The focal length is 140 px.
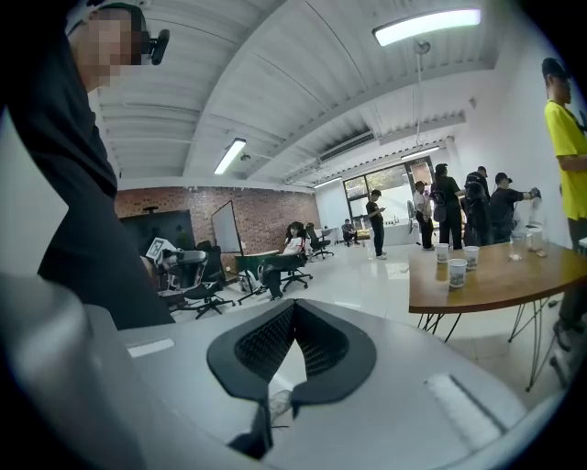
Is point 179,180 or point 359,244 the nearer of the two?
point 179,180

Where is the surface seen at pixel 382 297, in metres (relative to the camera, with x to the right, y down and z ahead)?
(1.090, 0.891, 1.461)

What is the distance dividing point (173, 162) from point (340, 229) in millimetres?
5805

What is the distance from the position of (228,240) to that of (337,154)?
3025 mm

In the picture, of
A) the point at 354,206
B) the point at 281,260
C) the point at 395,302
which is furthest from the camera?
the point at 354,206

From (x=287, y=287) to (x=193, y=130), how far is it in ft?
10.421

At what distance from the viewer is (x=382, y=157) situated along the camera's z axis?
4173mm

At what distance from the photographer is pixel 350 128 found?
8.310 feet

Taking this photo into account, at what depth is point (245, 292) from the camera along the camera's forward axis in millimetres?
2447

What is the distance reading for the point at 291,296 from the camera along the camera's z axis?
2.093m

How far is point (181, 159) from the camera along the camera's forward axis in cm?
219.0

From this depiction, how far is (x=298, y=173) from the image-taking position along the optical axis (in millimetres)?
4316

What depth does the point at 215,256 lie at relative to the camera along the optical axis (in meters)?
2.005

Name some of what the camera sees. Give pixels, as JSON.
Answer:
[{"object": "table", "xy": [500, 284]}]

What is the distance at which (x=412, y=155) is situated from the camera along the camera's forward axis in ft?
9.965

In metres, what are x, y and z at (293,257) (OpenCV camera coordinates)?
(-0.037, 0.522, 2.336)

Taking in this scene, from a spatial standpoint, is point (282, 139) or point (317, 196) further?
point (317, 196)

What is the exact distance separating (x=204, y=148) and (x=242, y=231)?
2166 mm
